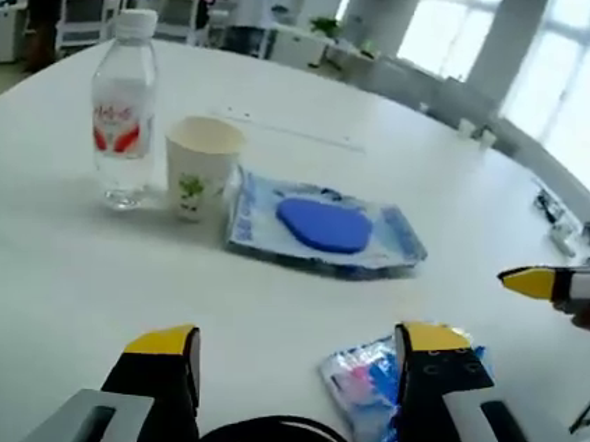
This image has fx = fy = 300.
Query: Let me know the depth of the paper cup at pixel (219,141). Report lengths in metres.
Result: 0.262 m
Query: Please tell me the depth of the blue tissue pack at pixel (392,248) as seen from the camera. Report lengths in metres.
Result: 0.315 m
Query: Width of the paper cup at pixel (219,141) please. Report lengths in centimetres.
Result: 5.6 cm
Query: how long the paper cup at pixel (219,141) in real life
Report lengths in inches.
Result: 3.8 in
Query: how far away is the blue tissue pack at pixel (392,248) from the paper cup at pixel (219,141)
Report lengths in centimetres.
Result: 21.6 cm
